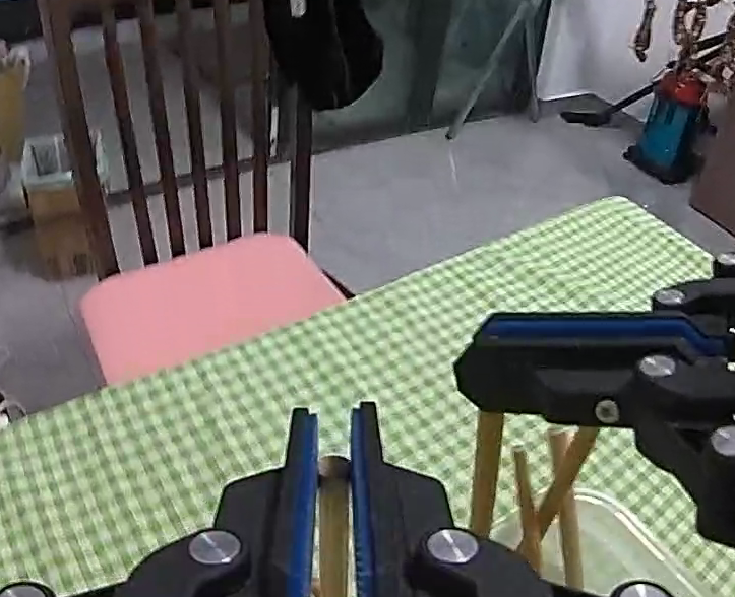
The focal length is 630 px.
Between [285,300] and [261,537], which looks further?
[285,300]

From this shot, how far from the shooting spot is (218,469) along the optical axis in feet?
1.292

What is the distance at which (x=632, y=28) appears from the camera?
2.409 m

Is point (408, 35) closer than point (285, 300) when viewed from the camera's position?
No

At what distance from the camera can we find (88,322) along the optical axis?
0.825 metres

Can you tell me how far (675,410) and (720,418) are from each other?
0.010m

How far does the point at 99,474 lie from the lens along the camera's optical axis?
37.6 cm

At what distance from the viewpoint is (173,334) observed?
829 millimetres

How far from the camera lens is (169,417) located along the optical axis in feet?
1.378

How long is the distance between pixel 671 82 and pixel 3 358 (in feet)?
8.207

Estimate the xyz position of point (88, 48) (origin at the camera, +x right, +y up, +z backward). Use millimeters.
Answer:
(-1241, 1121, -2445)

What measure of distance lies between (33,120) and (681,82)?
2.506m

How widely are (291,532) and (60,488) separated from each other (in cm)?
34.1

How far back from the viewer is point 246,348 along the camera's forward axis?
0.479 metres

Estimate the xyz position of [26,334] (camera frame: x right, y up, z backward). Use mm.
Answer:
(-857, -99, -1414)

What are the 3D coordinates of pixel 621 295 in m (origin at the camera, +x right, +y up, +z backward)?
(0.248, 0.001, -0.575)

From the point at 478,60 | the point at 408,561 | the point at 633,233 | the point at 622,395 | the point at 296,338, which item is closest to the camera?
the point at 408,561

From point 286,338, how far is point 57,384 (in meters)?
1.070

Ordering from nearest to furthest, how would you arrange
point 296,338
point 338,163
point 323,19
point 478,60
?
point 296,338, point 323,19, point 338,163, point 478,60

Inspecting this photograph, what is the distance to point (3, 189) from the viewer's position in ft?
5.650

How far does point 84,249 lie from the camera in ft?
5.101

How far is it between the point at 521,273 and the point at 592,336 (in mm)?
447

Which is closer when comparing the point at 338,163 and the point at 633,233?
the point at 633,233
